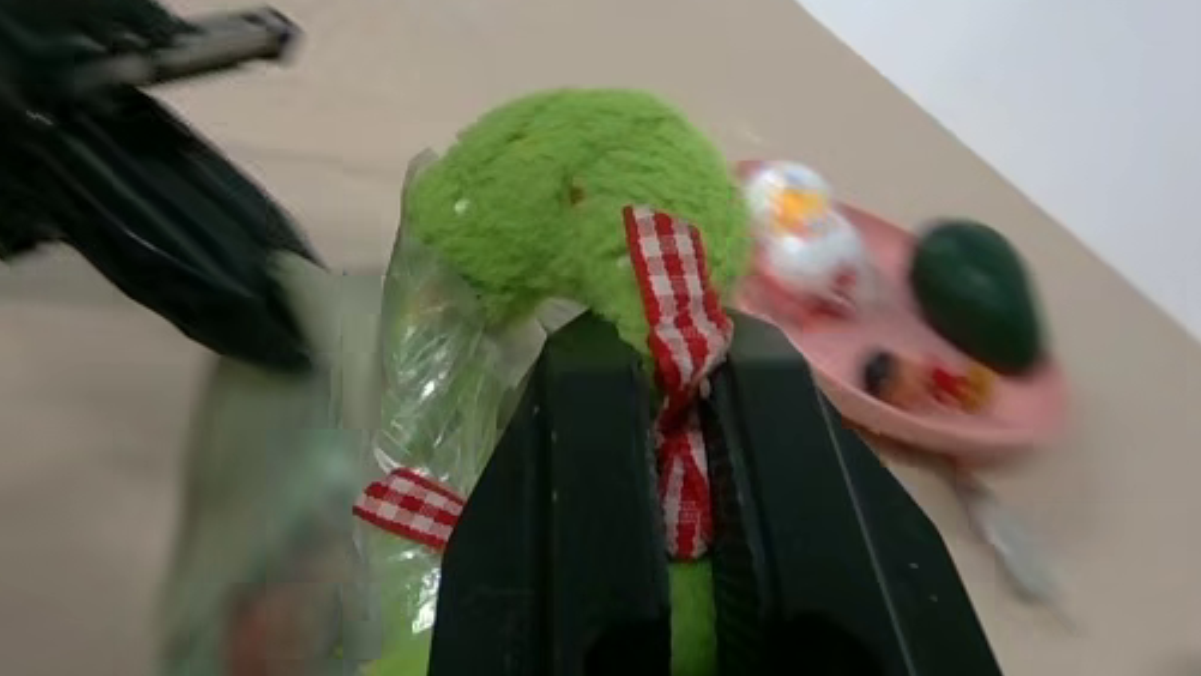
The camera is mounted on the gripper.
Going left to right through the image, is the green plush keychain the first of the green plush keychain and the avocado toy you would count? Answer: yes
If a depth image from this camera shows near things brighter, would the green plush keychain appear brighter than the avocado toy? Answer: yes
With pixel columns counted from the left edge, is the centre column minus the avocado toy's column positive or negative? Answer: negative
Moving straight at a fixed speed, which of the green plush keychain or the avocado toy would take the camera fewer seconds to touch? Answer: the green plush keychain
